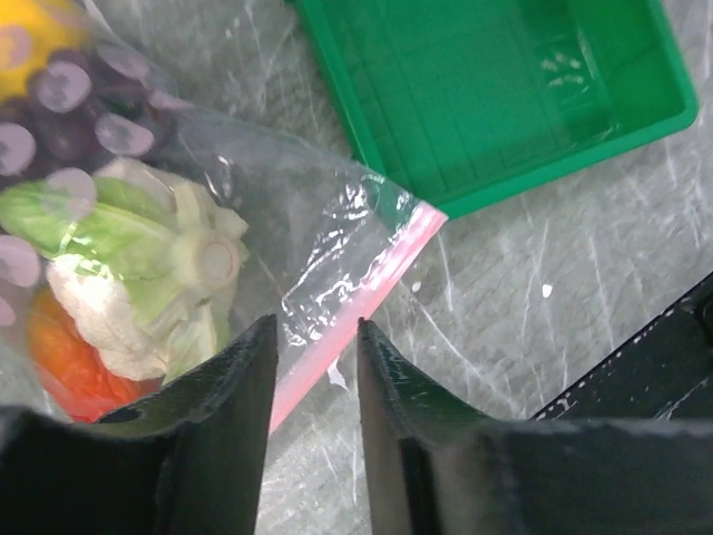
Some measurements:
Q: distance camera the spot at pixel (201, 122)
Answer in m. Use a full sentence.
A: The distance between the lens and the spot at pixel (201, 122) is 0.253 meters.
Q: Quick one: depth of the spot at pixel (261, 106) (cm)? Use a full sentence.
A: The spot at pixel (261, 106) has a depth from the camera of 34.2 centimeters.
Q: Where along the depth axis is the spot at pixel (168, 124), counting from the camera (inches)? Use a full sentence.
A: From the lens, the spot at pixel (168, 124) is about 9.4 inches away.
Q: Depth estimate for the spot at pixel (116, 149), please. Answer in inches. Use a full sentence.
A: The distance from the camera to the spot at pixel (116, 149) is 8.7 inches.
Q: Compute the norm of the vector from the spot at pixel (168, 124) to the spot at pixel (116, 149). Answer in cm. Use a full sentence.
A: Going straight from the spot at pixel (168, 124) to the spot at pixel (116, 149) covers 3.1 centimeters.
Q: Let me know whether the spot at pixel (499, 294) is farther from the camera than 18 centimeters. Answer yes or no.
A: yes
